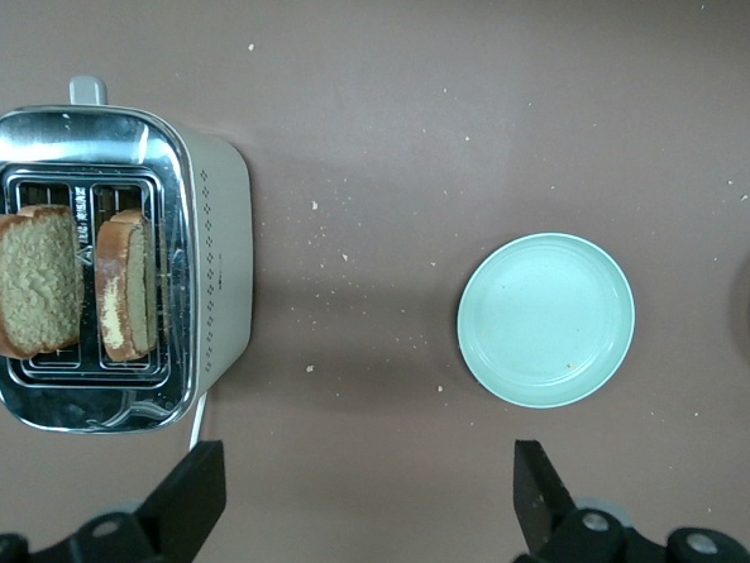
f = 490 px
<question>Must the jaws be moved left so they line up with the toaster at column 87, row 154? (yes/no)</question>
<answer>yes</answer>
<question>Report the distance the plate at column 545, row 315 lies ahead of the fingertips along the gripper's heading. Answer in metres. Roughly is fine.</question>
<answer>~0.39 metres</answer>
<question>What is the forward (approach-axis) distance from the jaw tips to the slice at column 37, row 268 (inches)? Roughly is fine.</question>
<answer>~7 inches</answer>
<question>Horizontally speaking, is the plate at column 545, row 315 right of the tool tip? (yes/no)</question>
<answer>yes</answer>
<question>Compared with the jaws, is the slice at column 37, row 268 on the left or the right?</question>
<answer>left</answer>
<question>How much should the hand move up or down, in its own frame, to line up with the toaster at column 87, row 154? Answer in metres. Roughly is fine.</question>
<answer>0.12 metres up</answer>
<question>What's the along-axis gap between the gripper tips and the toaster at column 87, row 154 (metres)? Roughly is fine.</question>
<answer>~0.19 metres</answer>
